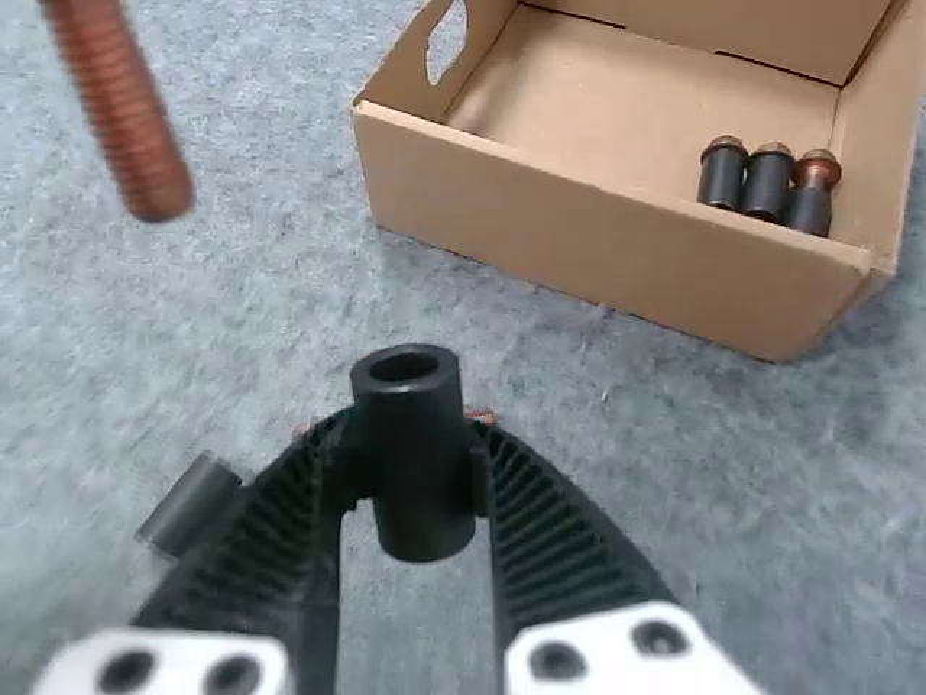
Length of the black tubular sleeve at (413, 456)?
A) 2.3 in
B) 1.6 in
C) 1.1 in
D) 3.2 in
B) 1.6 in
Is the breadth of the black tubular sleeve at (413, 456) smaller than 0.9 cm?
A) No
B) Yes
A) No
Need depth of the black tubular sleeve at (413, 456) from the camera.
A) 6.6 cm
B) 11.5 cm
B) 11.5 cm
